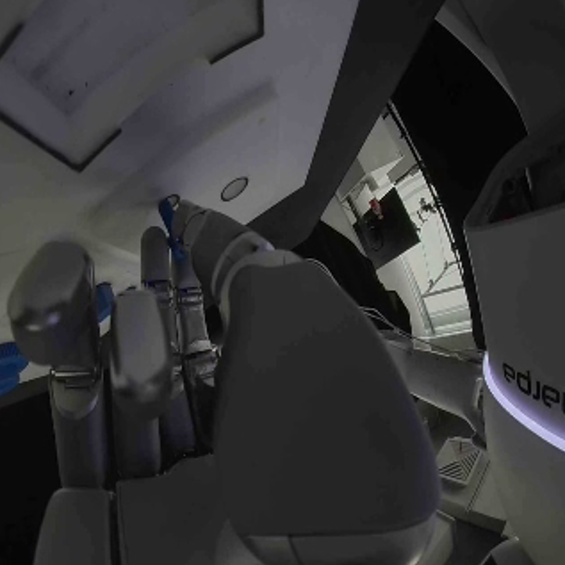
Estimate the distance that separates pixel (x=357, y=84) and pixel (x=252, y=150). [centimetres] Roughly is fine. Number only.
9
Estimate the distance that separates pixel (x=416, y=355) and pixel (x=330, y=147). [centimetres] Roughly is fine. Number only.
45
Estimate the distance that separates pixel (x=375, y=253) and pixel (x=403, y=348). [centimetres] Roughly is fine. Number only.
131
